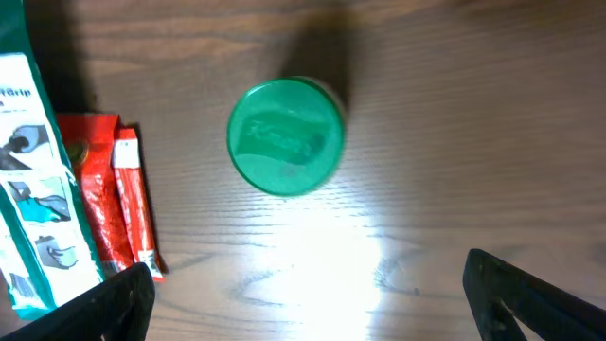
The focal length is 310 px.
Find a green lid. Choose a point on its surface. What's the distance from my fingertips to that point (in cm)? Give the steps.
Where the fingertips would meet: pixel (299, 282), depth ≈ 9.5 cm
Green lid: pixel (285, 126), depth ≈ 16.6 cm
Ahead = object depth - fingertip depth = 16.6 - 9.5 = 7.1 cm
Right of the fingertips ≈ -0.8 cm
Down from the fingertips ≈ -5.8 cm
Straight-line distance = √(ahead² + right² + down²) = √(7.1² + (-0.8)² + (-5.8)²) = 9.2 cm
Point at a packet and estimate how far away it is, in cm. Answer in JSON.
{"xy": [127, 162], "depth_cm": 27.4}
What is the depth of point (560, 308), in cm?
6.1
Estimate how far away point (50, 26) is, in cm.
25.9
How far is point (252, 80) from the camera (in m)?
0.244
